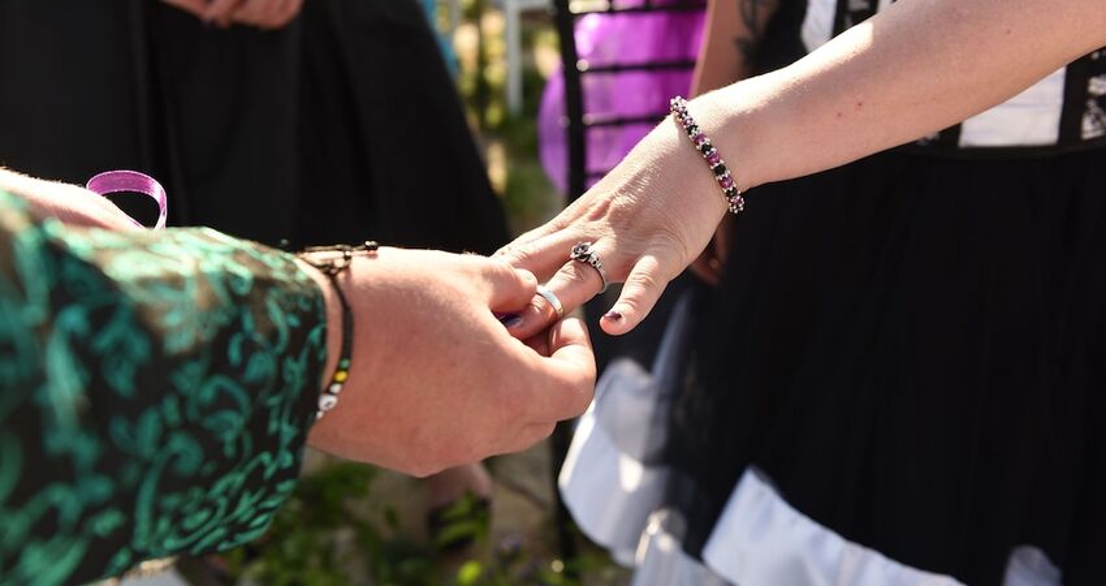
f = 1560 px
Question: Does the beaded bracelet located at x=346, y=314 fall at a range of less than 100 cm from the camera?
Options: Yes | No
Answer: Yes

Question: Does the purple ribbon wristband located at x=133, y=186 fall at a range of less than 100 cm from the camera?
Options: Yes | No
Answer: Yes

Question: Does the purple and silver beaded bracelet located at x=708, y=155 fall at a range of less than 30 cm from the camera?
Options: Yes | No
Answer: No

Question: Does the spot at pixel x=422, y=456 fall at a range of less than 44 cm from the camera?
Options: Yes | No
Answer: No

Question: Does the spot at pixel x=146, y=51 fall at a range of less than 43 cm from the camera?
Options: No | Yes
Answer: No

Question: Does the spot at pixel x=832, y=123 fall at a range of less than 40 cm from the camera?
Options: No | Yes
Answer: No

